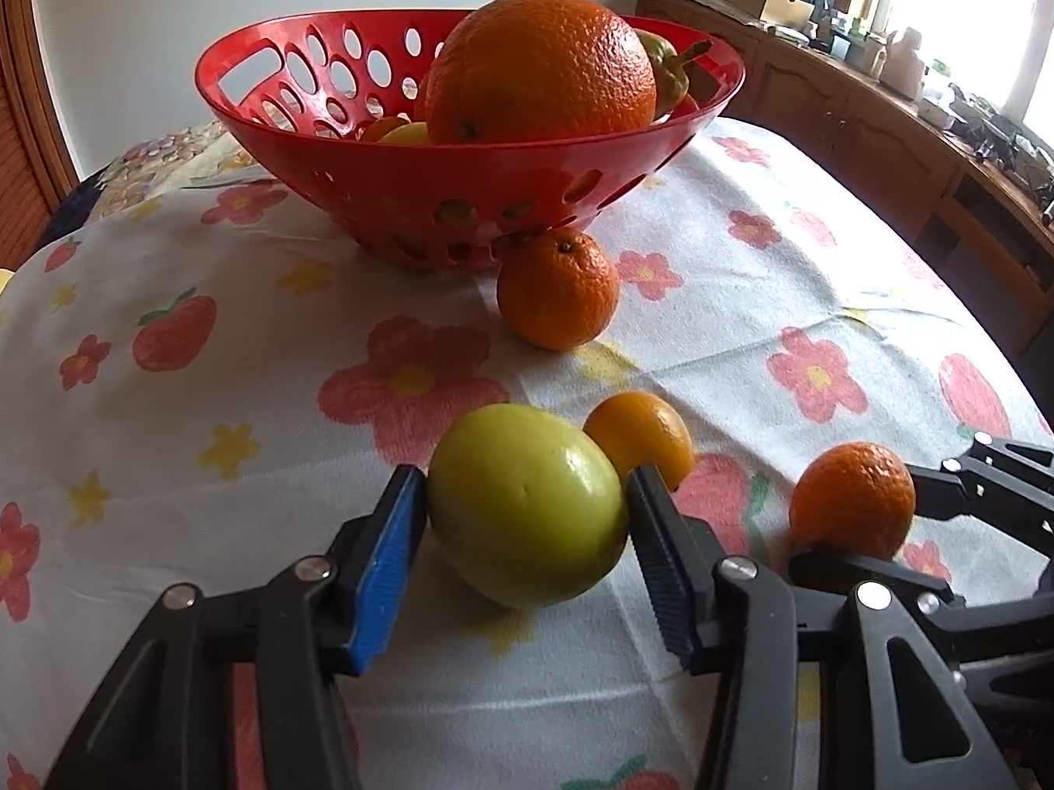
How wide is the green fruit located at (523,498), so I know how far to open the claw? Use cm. 4.5 centimetres
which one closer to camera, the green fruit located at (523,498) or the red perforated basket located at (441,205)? the green fruit
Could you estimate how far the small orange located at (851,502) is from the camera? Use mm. 112 millimetres
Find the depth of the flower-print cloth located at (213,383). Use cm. 16.2 centimetres
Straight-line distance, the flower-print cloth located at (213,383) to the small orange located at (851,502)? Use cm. 23.0 centimetres
